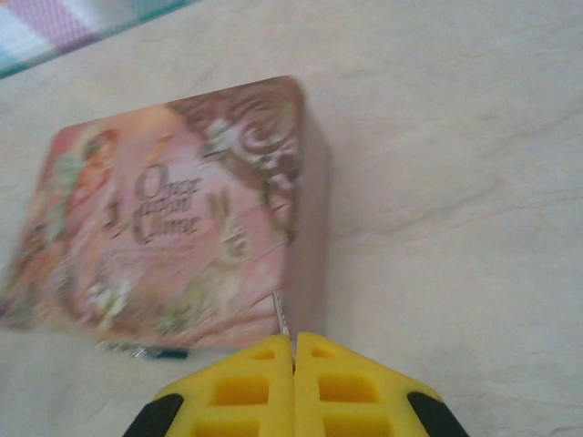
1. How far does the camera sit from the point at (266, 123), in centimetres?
Approximately 23 centimetres
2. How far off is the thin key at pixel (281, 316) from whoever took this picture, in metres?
Approximately 0.19 metres
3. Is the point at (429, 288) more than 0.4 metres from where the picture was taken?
Nope
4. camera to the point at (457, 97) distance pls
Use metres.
Approximately 0.28 metres
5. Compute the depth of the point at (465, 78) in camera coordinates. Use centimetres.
Approximately 28 centimetres
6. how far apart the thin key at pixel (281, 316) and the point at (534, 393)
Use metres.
Approximately 0.15 metres
